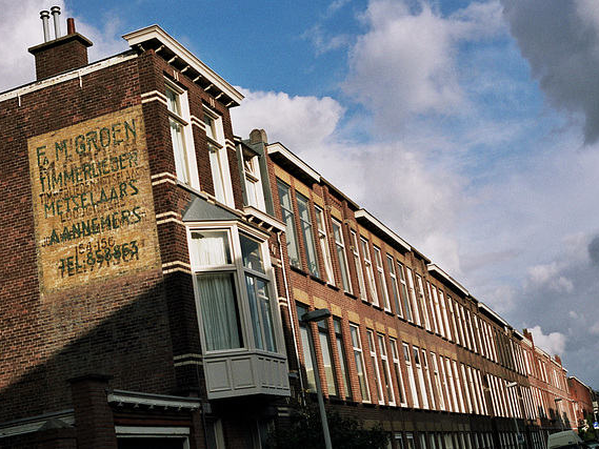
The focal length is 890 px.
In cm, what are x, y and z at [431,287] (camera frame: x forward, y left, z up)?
(4660, -689, -331)

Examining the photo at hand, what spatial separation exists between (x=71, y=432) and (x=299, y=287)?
43.1 ft

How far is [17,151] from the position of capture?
2170 cm

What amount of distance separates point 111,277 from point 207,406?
3730 mm

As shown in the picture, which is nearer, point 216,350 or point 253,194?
point 216,350

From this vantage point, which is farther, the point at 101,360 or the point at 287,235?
the point at 287,235

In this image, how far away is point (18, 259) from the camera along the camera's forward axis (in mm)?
21043

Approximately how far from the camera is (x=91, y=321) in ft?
65.6

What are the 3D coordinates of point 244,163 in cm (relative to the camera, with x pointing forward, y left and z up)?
(2619, 161, 180)

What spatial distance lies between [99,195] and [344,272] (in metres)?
14.0

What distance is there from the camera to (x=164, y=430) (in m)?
17.5

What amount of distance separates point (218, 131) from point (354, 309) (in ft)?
35.4

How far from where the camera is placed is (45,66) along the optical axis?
23013 millimetres

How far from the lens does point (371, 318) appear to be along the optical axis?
34.0m

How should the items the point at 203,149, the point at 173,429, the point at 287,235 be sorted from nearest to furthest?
the point at 173,429, the point at 203,149, the point at 287,235

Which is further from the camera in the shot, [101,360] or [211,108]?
[211,108]

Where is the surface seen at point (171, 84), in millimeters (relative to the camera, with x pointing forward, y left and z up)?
(21844, 3162, 3447)

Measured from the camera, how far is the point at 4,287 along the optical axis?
68.9ft

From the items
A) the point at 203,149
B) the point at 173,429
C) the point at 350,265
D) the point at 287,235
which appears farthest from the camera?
the point at 350,265

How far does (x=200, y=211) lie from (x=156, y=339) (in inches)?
127

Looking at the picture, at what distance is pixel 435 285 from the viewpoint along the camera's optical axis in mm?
47638

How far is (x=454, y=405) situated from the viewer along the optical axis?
44.5m

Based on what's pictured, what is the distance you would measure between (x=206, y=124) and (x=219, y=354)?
6767 millimetres
